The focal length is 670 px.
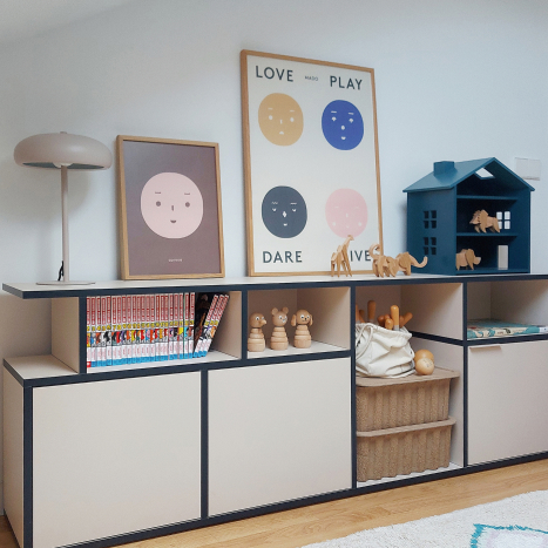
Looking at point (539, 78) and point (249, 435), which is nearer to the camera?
point (249, 435)

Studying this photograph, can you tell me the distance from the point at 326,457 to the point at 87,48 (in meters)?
1.62

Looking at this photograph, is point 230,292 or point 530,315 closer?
point 230,292

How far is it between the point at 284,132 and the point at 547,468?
168 cm

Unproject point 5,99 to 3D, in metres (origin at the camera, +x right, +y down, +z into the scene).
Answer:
(-0.87, -0.57, 2.19)

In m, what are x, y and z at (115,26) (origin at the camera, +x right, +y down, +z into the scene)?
(-0.55, -0.86, 2.35)

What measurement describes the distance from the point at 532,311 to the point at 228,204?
4.61 ft

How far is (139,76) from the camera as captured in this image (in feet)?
7.86

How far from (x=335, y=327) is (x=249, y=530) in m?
0.76

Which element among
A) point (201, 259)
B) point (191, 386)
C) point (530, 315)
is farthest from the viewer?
point (530, 315)

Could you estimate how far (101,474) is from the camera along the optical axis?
6.30ft

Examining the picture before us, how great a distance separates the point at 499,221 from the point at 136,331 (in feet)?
5.56

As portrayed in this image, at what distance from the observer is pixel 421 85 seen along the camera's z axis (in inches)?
118

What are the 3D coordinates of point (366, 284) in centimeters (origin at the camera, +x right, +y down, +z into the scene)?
(33, 4, 240)

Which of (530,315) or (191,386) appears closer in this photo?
(191,386)

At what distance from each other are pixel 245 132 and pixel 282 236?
419mm

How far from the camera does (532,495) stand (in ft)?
7.64

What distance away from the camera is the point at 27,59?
2.22m

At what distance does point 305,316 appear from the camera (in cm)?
237

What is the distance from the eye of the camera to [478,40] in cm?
317

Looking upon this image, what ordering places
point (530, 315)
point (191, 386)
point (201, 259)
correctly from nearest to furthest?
1. point (191, 386)
2. point (201, 259)
3. point (530, 315)

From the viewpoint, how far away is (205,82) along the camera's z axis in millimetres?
2521

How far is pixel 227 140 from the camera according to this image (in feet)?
8.40
